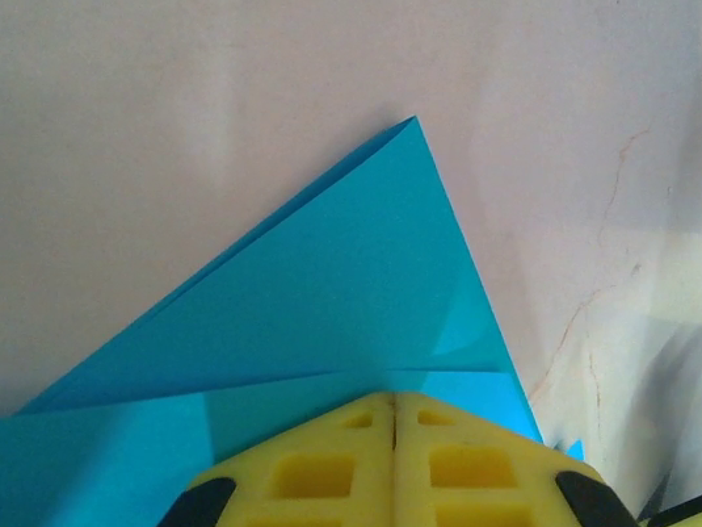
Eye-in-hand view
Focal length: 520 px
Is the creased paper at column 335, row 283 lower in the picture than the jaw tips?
no

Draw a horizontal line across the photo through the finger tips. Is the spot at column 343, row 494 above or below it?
below

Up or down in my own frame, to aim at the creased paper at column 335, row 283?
up

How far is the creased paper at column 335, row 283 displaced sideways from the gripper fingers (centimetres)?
1.0 centimetres to the left

